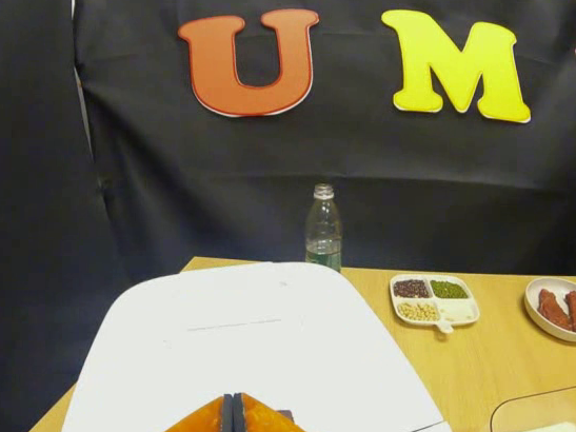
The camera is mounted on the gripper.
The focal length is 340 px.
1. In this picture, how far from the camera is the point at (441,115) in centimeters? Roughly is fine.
65 cm
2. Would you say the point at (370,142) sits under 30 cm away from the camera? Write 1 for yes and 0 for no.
0
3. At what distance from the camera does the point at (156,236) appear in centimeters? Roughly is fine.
80 cm
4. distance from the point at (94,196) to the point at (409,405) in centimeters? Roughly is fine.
83 cm
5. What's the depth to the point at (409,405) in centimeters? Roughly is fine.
16 cm
